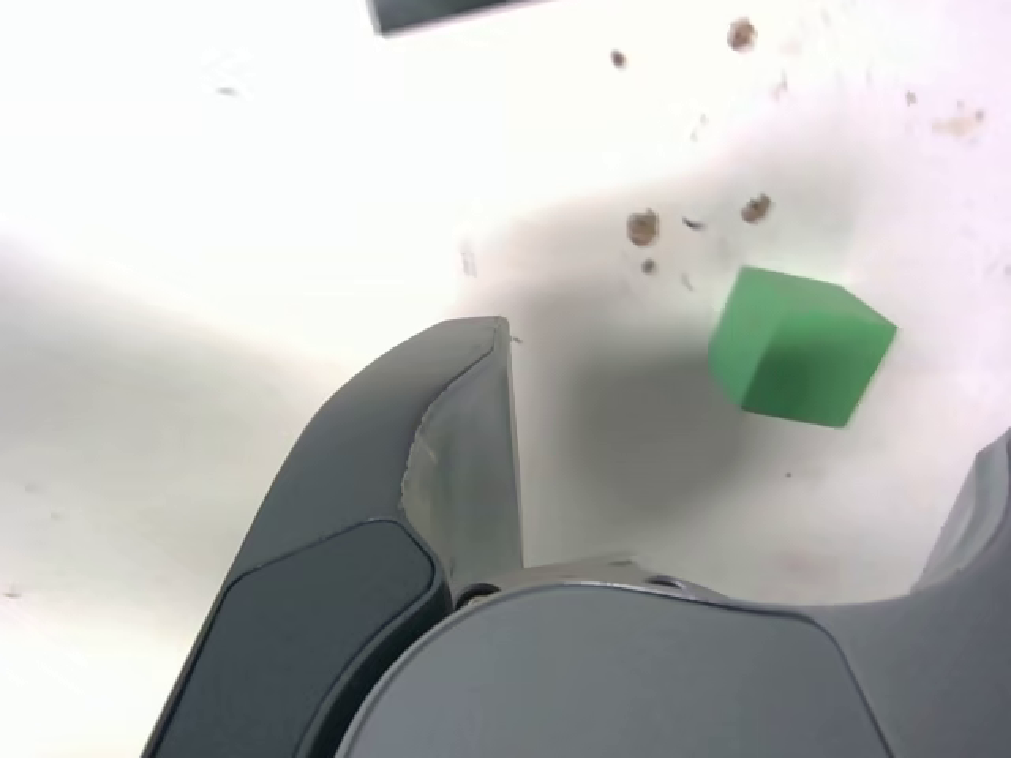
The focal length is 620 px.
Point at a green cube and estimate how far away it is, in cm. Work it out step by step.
Pixel: (798, 348)
Endpoints: (720, 317), (869, 380)
Span in the image = sqrt((869 - 720)**2 + (380 - 317)**2) = 162 px
Actual span ~ 5.4 cm
Distance from the camera = focal length * actual span / span in the image = 620 * 5.4 / 162 = 20.7 cm
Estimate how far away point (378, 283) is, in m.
0.230
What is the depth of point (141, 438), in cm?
26.5
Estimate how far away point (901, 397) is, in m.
0.248
